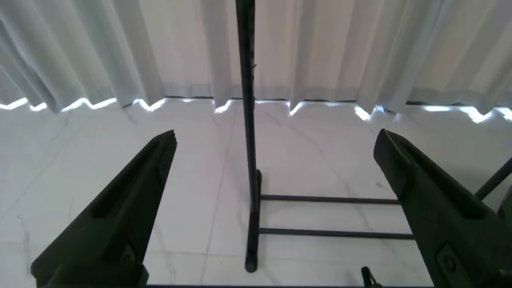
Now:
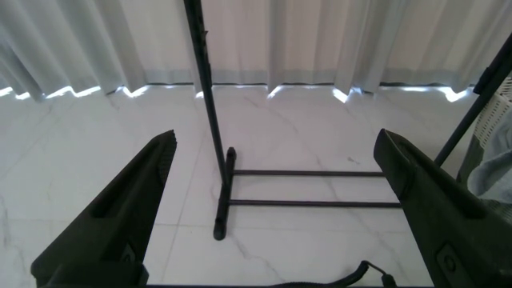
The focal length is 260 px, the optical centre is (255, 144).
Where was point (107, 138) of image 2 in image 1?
[127, 154]
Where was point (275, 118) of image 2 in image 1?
[298, 137]
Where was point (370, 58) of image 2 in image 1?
[396, 77]
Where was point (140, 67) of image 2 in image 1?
[158, 80]
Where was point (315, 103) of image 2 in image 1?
[338, 122]
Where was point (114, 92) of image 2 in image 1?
[130, 105]
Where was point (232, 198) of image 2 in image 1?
[261, 225]
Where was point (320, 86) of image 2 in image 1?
[341, 103]
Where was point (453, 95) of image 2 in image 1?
[479, 116]
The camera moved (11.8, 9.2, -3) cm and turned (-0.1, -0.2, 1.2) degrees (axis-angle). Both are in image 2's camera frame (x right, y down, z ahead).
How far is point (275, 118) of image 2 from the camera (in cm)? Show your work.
Match in image 1: (298, 137)
Lens distortion: small
With the camera's turn undone = (298, 137) rotated by (0.1, 0.2, -1.2) degrees = (299, 136)
Disparity in x = 299 - 275 = 24 px
Pixels from centre = 299 - 255 = 44 px
Depth = (focal length * move right - pixels from centre * move ahead) / disparity = (260 * 11.8 - 44 * (-3)) / 24 = (3068 - (-132)) / 24 = 3200 / 24 = 133.3 cm
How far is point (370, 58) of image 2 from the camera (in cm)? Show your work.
Match in image 1: (396, 77)
Lens distortion: small
With the camera's turn undone = (396, 77) rotated by (0.1, 0.2, -1.2) degrees = (396, 73)
Disparity in x = 396 - 370 = 26 px
Pixels from centre = 396 - 255 = 141 px
Depth = (focal length * move right - pixels from centre * move ahead) / disparity = (260 * 11.8 - 141 * (-3)) / 26 = (3068 - (-423)) / 26 = 3491 / 26 = 134.3 cm
